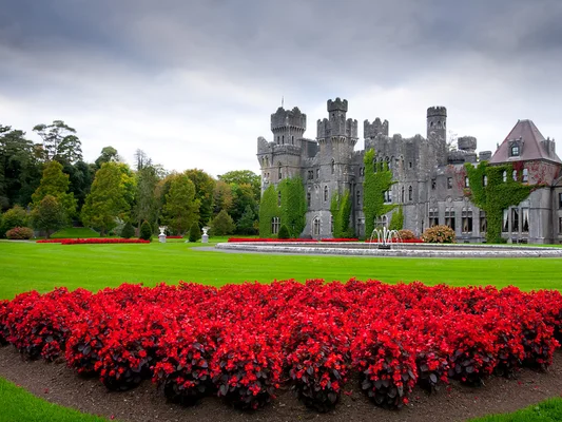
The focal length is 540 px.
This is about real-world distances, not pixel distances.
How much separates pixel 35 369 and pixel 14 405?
1511 millimetres

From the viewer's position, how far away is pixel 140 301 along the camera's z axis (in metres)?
9.80

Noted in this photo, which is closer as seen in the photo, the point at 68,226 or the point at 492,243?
the point at 492,243

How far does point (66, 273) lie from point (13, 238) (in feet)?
127

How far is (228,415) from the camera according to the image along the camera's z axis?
21.7 ft

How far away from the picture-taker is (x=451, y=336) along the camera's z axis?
7.49 m

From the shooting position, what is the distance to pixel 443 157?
2343 inches

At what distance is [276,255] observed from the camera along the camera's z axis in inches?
1148

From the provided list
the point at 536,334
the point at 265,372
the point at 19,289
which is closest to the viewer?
the point at 265,372

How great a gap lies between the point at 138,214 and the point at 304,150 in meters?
23.1

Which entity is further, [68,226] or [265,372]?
[68,226]

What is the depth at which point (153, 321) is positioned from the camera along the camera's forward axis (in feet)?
25.2

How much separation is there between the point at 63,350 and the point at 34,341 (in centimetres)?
50

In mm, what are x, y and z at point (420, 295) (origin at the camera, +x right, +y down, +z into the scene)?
(2823, 1721, 10905)

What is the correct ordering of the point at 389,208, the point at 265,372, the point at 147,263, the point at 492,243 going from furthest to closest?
the point at 389,208 > the point at 492,243 > the point at 147,263 > the point at 265,372

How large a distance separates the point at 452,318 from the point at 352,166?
58218 mm

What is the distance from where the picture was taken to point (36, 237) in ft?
197

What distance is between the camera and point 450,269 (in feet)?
68.5

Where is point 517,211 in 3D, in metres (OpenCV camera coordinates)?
(22.29, 0.05, 50.61)

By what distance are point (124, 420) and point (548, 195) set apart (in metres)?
51.6

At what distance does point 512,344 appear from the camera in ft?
25.0

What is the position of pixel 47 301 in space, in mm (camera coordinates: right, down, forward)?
(-3982, 1541, 9286)

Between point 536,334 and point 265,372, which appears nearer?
point 265,372
